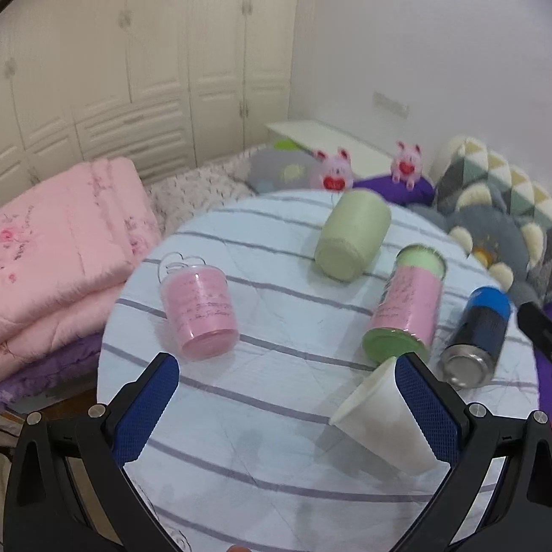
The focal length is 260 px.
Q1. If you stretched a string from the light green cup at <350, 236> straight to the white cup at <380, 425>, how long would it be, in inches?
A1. 7

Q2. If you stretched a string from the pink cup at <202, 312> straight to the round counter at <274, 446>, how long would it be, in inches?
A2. 5

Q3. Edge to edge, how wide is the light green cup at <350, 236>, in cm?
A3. 7

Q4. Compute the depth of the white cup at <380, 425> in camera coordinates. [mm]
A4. 150

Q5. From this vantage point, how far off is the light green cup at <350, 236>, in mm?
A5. 272

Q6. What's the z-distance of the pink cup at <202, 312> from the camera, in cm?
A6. 21

